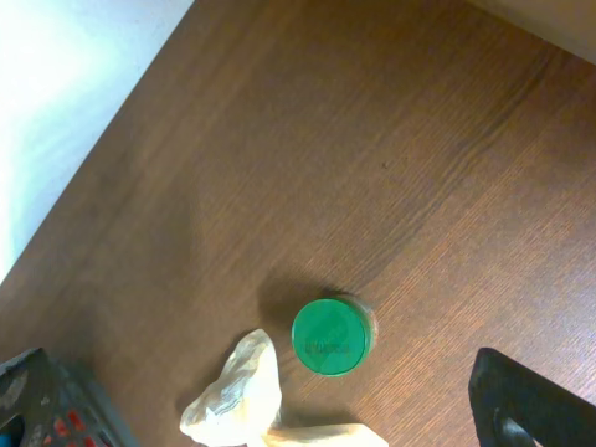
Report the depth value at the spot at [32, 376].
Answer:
8.1cm
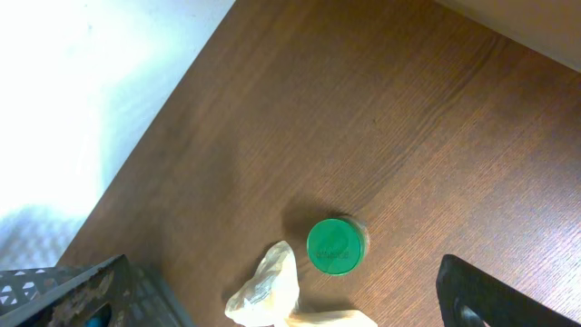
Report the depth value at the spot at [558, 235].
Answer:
33.3cm
